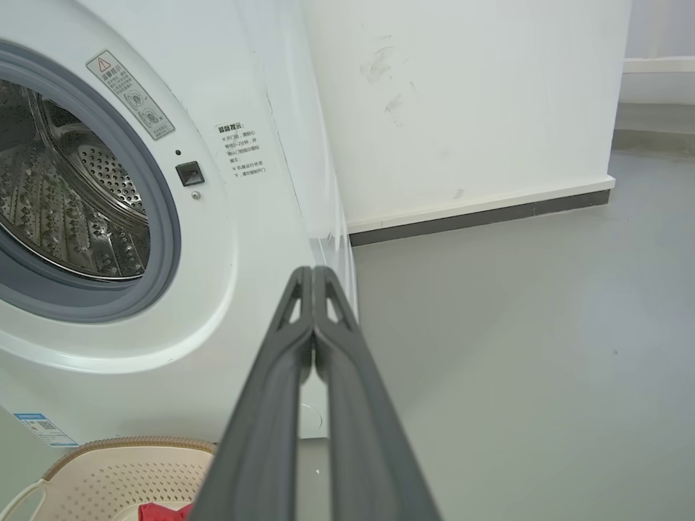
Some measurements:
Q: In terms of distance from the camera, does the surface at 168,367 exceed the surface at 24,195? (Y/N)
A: N
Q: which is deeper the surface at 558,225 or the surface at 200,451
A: Between the surface at 558,225 and the surface at 200,451, the object deeper in the scene is the surface at 558,225.
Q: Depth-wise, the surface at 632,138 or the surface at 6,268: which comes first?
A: In the depth comparison of the surface at 632,138 and the surface at 6,268, the closer one is the surface at 6,268.
